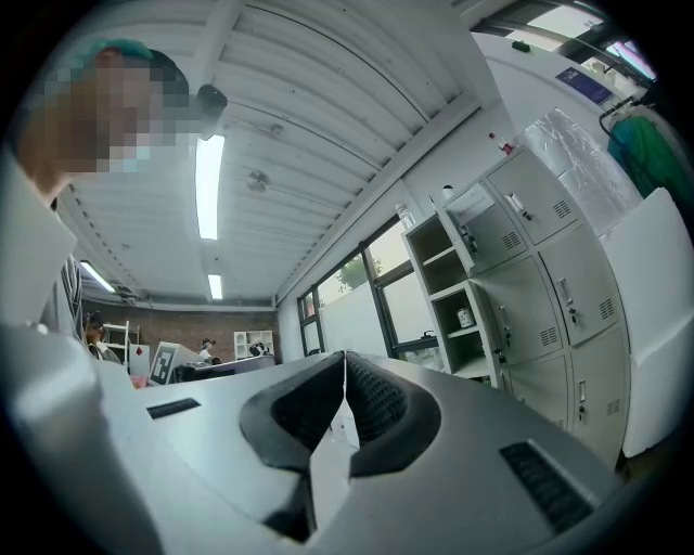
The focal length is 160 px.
At which pixel can you see any lockers, and how far away, in centimetres? Don't guess: give 'None' if it isn't shown. Answer: x=491, y=292, 60 cm
